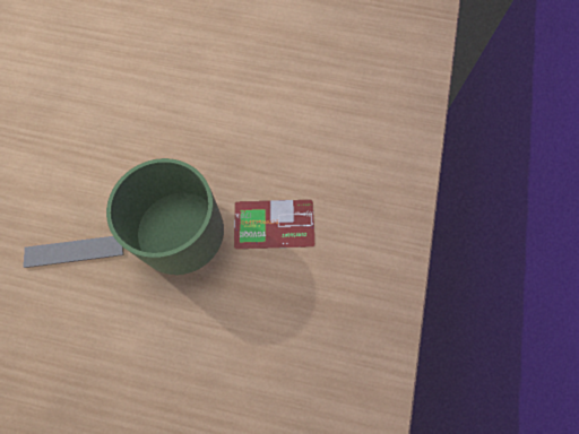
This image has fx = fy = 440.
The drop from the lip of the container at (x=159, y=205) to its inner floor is 73 mm.
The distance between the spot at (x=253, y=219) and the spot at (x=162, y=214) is 99 mm.
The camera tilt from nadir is 20 deg.
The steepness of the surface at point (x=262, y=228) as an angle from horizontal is 0 deg.
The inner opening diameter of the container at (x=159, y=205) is 88 mm.
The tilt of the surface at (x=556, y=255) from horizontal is 90 deg.
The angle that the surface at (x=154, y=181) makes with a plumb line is 0 deg.
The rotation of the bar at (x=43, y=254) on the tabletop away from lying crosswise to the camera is 8 deg.
